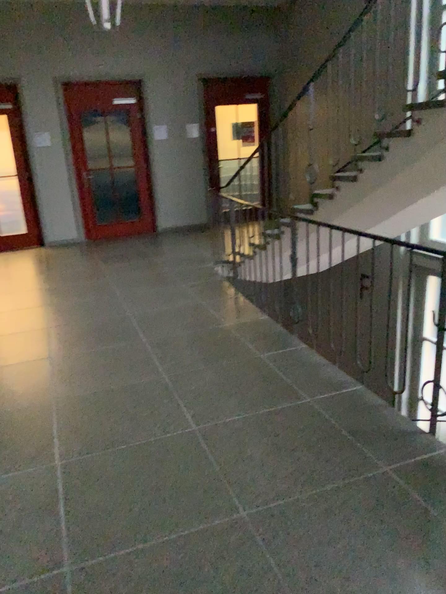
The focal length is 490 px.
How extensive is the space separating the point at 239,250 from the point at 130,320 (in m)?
1.14

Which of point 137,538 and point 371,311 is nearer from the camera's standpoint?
point 137,538

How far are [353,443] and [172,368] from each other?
1346 millimetres

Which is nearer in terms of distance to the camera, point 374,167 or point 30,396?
point 30,396

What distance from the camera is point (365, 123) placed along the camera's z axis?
11.9 ft

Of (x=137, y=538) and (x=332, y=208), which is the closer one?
(x=137, y=538)

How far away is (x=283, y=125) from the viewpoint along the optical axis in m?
4.62

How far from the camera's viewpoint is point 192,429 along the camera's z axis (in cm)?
259

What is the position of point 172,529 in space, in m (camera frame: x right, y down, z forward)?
(-0.20, 0.93, 1.92)

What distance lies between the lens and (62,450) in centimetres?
246

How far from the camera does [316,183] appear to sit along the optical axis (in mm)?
4312

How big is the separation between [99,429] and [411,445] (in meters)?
1.58

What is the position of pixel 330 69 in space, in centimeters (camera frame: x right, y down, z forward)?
(86, -177, 394)

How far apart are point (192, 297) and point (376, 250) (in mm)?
2397

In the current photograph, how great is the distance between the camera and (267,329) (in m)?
3.85

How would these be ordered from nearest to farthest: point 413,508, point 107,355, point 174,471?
point 413,508 → point 174,471 → point 107,355

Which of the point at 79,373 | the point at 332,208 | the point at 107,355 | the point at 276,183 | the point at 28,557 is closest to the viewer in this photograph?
the point at 28,557

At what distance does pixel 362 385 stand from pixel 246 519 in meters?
1.23

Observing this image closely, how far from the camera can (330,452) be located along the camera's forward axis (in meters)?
2.34

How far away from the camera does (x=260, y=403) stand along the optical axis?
2.81m

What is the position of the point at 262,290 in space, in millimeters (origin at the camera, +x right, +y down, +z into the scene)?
(333, -4, 4051)

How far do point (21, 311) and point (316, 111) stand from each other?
321 centimetres

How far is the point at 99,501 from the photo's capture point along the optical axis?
2094 mm
